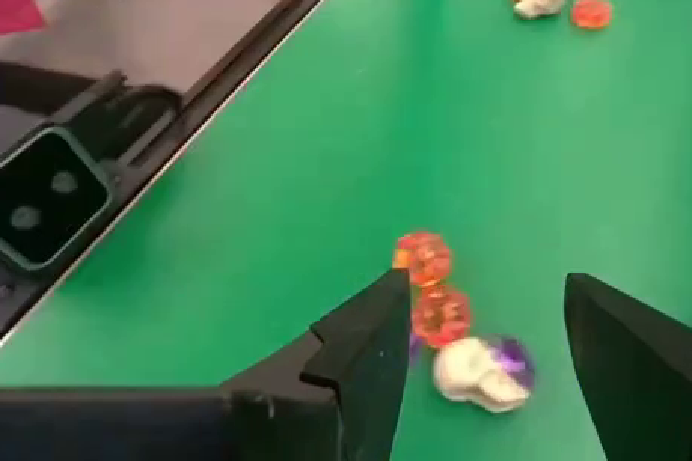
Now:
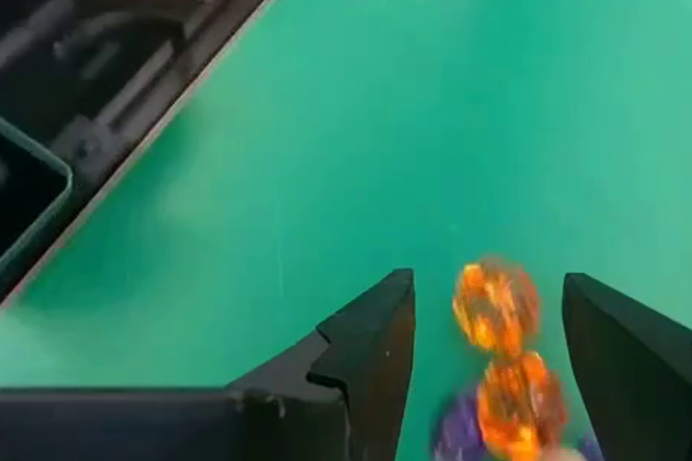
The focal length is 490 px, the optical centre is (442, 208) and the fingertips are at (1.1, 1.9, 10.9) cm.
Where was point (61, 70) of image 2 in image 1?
[110, 119]
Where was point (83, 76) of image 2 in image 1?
[122, 124]
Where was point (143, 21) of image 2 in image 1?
[159, 91]
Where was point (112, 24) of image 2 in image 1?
[141, 92]
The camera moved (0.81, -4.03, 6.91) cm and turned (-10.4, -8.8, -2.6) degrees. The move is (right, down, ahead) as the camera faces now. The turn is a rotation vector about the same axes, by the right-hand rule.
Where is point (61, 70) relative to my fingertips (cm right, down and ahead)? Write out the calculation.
Match in image 1: (110, 119)
Lens distortion: small
Corrected for the turn = (110, 119) rotated by (10.4, 8.8, 2.6) degrees = (203, 22)
Parallax in x = 203 − 61 = 142 px
Pixels from centre = 203 − 442 = -239 px
Depth = (focal length × move right − pixels from centre × move ahead) / parallax = (490 × 0.81 − (-239) × 6.91) / 142 = (396.9 − (-1651.49)) / 142 = 2048.39 / 142 = 14.4 cm
Right of the camera ≈ -11.4 cm
Down from the camera ≈ -4.1 cm
From the fingertips = (right, down, depth) − fingertips = (-11.4, -4.1, 14.4) − (1.1, 1.9, 10.9) = (-12.5, -6.0, 3.5) cm
Between the fingers? no
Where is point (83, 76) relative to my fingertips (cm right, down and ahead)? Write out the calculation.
Match in image 1: (122, 124)
Lens distortion: small
Corrected for the turn = (122, 124) rotated by (10.4, 8.8, 2.6) degrees = (214, 27)
Parallax in x = 214 − 83 = 131 px
Pixels from centre = 214 − 442 = -228 px
Depth = (focal length × move right − pixels from centre × move ahead) / parallax = (490 × 0.81 − (-228) × 6.91) / 131 = (396.9 − (-1575.48)) / 131 = 1972.38 / 131 = 15.1 cm
Right of the camera = (x − centre x) × depth / focal length = (83 − 442) × 15.1 / 490 = -11.1 cm
Down from the camera = (y − centre y) × depth / focal length = (76 − 208) × 15.1 / 490 = -4.1 cm
From the fingertips = (right, down, depth) − fingertips = (-11.1, -4.1, 15.1) − (1.1, 1.9, 10.9) = (-12.2, -6.0, 4.2) cm
Between the fingers? no
